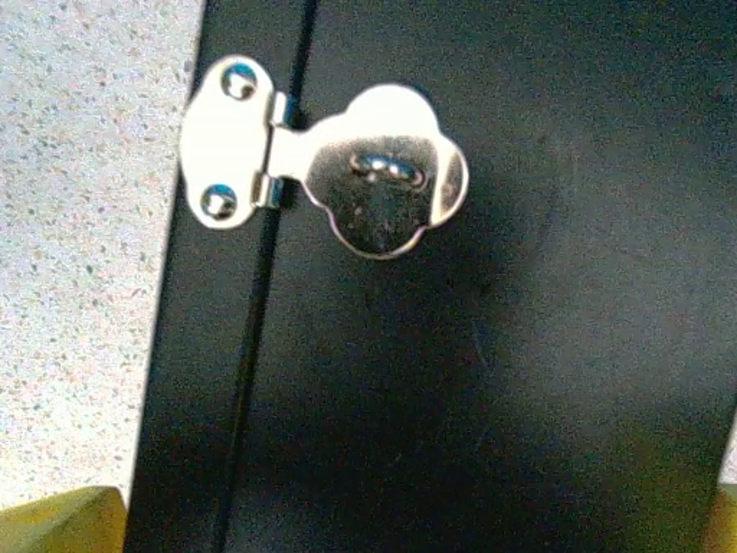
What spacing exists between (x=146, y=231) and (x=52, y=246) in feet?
0.156

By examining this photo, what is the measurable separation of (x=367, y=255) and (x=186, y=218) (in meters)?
0.026

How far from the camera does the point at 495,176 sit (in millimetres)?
75

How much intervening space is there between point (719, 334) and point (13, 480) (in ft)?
1.063

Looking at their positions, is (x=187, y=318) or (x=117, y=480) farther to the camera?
(x=117, y=480)

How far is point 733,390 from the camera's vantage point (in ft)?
0.242

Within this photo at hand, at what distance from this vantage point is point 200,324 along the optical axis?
8.3 cm

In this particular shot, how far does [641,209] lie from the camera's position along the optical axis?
0.240ft

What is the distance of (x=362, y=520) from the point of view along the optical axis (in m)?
0.082

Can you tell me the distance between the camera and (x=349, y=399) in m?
0.081

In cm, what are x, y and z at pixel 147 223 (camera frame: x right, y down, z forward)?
(-10.3, -2.4, 27.0)

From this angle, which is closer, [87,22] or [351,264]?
[351,264]

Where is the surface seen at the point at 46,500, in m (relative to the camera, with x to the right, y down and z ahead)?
(-0.048, 0.034, 0.085)

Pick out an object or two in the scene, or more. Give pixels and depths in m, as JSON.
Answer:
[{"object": "black box", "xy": [513, 386], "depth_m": 0.077}]

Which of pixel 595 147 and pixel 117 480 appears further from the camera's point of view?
pixel 117 480

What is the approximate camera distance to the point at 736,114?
0.232 feet

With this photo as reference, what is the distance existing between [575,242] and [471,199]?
0.015m

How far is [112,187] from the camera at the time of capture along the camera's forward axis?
0.889ft
